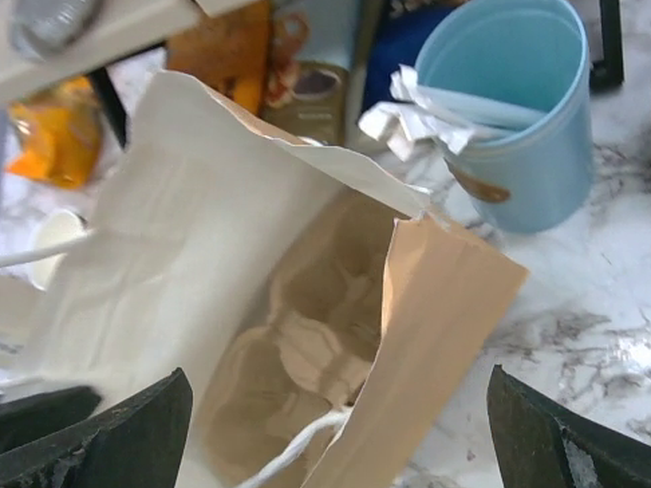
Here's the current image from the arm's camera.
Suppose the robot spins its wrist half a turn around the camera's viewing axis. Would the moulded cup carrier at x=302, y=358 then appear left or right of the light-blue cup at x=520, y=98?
Right.
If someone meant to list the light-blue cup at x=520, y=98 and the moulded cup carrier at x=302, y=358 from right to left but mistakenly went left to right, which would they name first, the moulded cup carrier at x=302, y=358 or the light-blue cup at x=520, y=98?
The moulded cup carrier.
